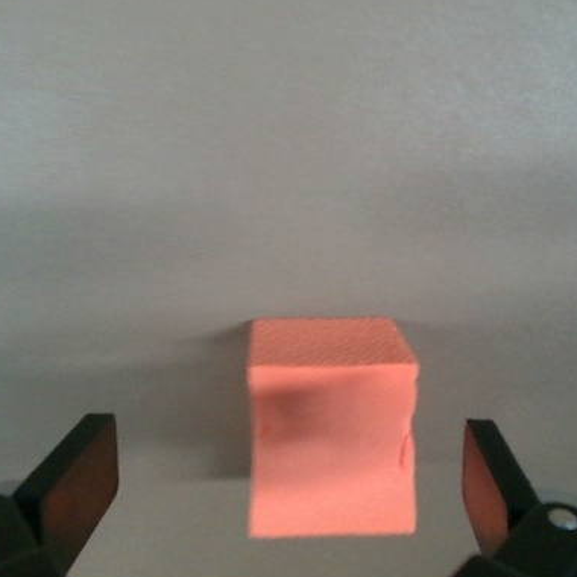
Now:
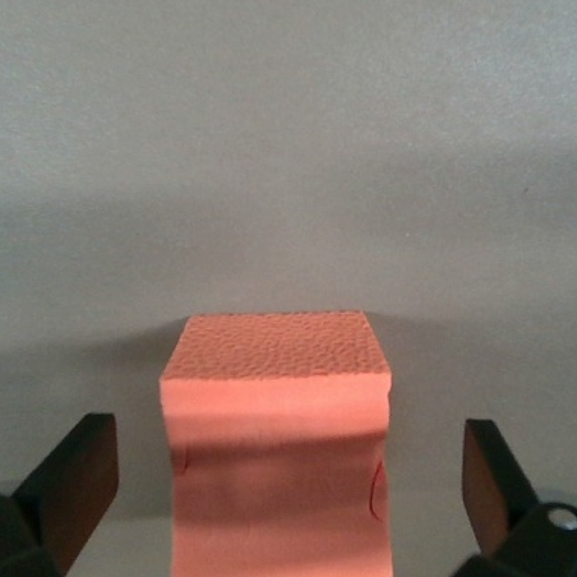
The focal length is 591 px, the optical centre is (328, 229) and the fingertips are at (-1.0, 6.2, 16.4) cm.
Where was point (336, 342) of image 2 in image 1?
[373, 340]
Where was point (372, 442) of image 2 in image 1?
[402, 418]
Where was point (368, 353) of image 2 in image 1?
[399, 349]
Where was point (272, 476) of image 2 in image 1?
[328, 443]
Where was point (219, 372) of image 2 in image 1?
[289, 362]
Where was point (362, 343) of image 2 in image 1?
[393, 342]
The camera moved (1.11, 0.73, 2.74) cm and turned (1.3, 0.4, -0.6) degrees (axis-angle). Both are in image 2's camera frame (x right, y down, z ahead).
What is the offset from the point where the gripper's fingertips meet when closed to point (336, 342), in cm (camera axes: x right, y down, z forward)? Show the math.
Match in image 1: (373, 340)
Lens distortion: small
With the camera's turn undone = (373, 340) rotated by (-1.3, -0.4, 0.6) degrees = (368, 354)
Shift in x = 368 - 336 = 32 px
Pixels from centre = 368 - 328 = 40 px
Depth = (focal length × move right - pixels from centre × move ahead) / shift = (591 × 1.11 - 40 × 2.74) / 32 = (656.01 - 109.6) / 32 = 546.41 / 32 = 17.1 cm
Right of the camera = (x - centre x) × depth / focal length = (336 - 328) × 17.1 / 591 = 0.2 cm
Down from the camera = (y - centre y) × depth / focal length = (342 - 229) × 17.1 / 591 = 3.3 cm
Offset = (right, down, depth) - fingertips = (0.2, 3.3, 17.1) - (-1.0, 6.2, 16.4) = (1.2, -2.9, 0.7) cm
Is that point where the fingertips would close? no
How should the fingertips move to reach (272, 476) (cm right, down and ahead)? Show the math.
Match in image 1: (328, 443)
Lens distortion: small
With the camera's turn undone = (328, 443) rotated by (-1.3, -0.4, 0.6) degrees = (322, 458)
Shift in x = 322 - 272 = 50 px
Pixels from centre = 322 - 328 = -6 px
Depth = (focal length × move right - pixels from centre × move ahead) / shift = (591 × 1.11 - (-6) × 2.74) / 50 = (656.01 - (-16.44)) / 50 = 672.45 / 50 = 13.4 cm
Right of the camera = (x - centre x) × depth / focal length = (272 - 328) × 13.4 / 591 = -1.3 cm
Down from the camera = (y - centre y) × depth / focal length = (476 - 229) × 13.4 / 591 = 5.6 cm
Offset = (right, down, depth) - fingertips = (-1.3, 5.6, 13.4) - (-1.0, 6.2, 16.4) = (-0.3, -0.6, -3.0) cm
Is that point where the fingertips would close? maybe
